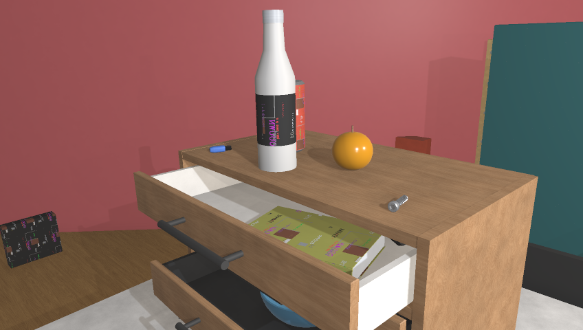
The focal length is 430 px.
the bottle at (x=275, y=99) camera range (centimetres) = 61.3
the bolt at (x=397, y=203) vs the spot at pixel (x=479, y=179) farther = spot at pixel (x=479, y=179)
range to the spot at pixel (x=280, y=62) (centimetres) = 60.9
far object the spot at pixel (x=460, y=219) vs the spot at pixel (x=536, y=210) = spot at pixel (x=536, y=210)
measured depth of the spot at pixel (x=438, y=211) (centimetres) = 48.7
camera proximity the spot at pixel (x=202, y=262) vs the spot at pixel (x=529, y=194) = spot at pixel (x=529, y=194)
